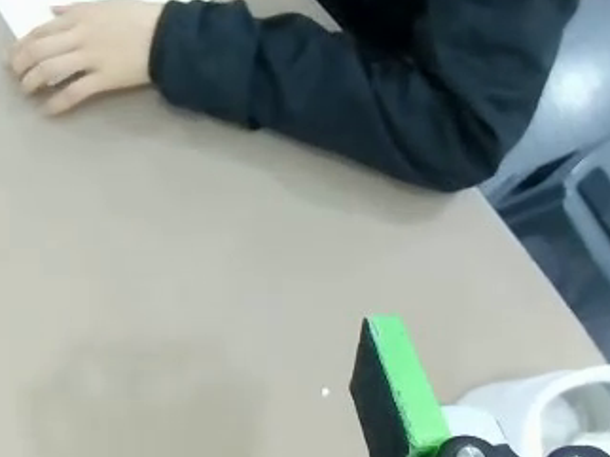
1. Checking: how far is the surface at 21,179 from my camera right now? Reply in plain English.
The surface at 21,179 appears at a camera distance of 50.9 cm.
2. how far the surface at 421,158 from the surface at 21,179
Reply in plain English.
The real-world distance between the surface at 421,158 and the surface at 21,179 is approximately 31.4 cm.
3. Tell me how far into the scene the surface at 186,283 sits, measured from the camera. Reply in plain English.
Looking through the camera, the surface at 186,283 is about 51.9 cm away.
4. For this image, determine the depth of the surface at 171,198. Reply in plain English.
The picture puts the surface at 171,198 at a depth of 53.2 cm.
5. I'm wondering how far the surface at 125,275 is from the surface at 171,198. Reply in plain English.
The segment joining the surface at 171,198 and the surface at 125,275 has a length of 7.1 cm.
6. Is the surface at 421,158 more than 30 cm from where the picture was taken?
Yes
